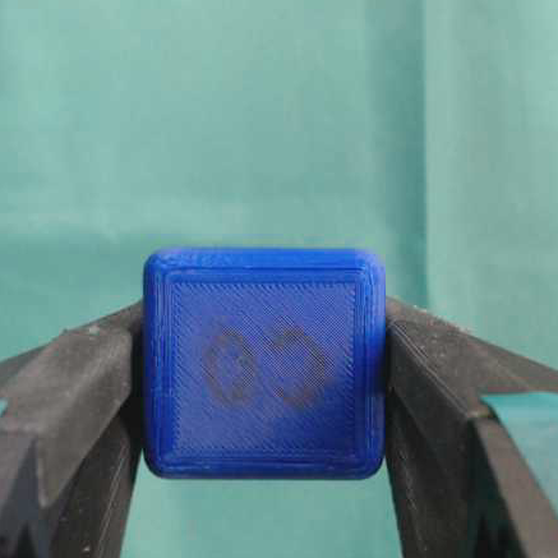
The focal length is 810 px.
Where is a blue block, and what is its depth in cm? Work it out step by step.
Position in the image: (264, 339)
Edges: (146, 363), (381, 363)
Span in the image = 381 − 146 = 235 px
Physical span ≈ 3.9 cm
Distance = focal length × physical span ÷ span in the image = 810 × 3.9 ÷ 235 = 13.4 cm
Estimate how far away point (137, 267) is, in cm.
40.9
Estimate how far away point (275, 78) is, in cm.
42.9
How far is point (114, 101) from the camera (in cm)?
42.5
